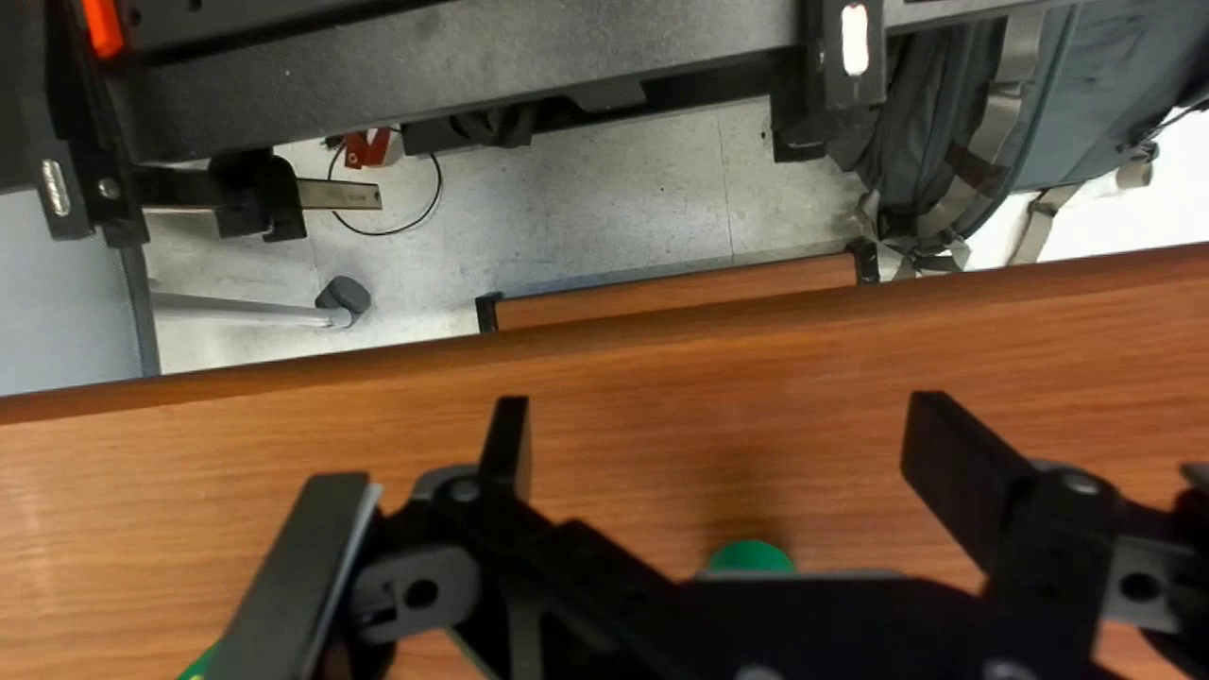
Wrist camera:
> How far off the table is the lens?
The camera is at 21.6 centimetres.
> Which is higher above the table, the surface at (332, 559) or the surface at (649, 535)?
The surface at (332, 559) is higher.
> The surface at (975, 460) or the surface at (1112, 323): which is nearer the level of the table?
The surface at (1112, 323) is lower.
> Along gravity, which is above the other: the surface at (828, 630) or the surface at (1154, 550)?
The surface at (828, 630) is higher.
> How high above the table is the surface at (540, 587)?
It's 13.5 centimetres up.
